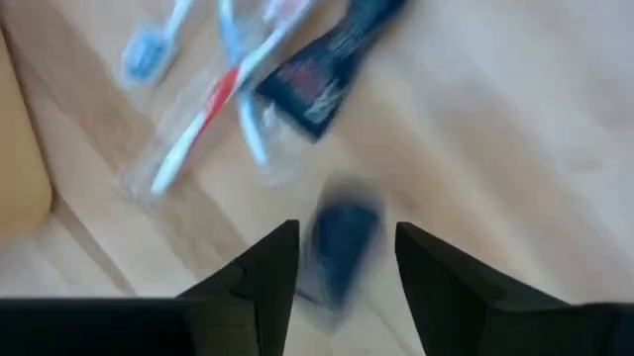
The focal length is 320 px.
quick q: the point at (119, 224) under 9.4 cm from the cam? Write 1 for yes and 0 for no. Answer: 0
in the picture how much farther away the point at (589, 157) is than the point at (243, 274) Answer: 10.7 cm.
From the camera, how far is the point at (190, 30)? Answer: 19.8 cm.
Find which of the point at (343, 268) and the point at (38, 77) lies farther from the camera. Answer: The point at (38, 77).
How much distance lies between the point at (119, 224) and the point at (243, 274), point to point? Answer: 20.2 cm.
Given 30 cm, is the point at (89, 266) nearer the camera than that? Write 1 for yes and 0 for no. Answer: 1
